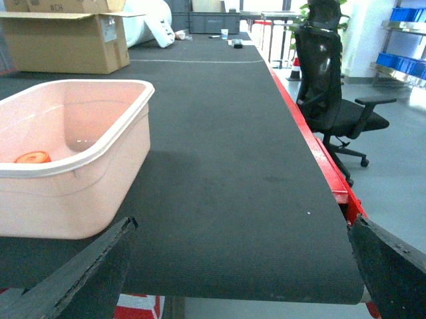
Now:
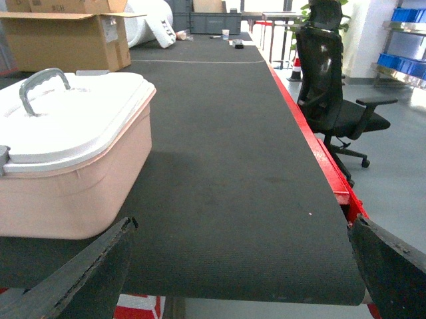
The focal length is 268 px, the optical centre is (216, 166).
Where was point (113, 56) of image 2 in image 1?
[112, 56]
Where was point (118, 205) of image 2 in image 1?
[117, 205]
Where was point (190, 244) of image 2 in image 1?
[189, 243]
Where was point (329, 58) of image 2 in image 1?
[328, 58]
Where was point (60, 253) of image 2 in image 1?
[58, 253]
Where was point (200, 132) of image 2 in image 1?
[199, 132]
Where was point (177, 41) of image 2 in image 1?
[176, 41]
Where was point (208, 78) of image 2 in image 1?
[206, 78]
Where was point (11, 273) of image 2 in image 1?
[9, 273]
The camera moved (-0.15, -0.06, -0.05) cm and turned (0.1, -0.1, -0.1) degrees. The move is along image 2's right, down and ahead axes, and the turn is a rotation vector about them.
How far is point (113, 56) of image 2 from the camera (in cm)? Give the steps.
In image 1: (112, 56)
Lens distortion: small
Corrected for the turn = (112, 56) rotated by (-0.1, 0.1, 0.1) degrees = (113, 56)
Shift in x = 113 - 113 = 0 px, too small to triangulate
Depth ≈ 123.6 cm
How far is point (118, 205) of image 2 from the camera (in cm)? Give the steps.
In image 1: (117, 205)
Lens distortion: small
Corrected for the turn = (117, 205) rotated by (-0.1, 0.1, 0.1) degrees = (117, 205)
Shift in x = 117 - 118 = -1 px, too small to triangulate
Depth ≈ 39.6 cm
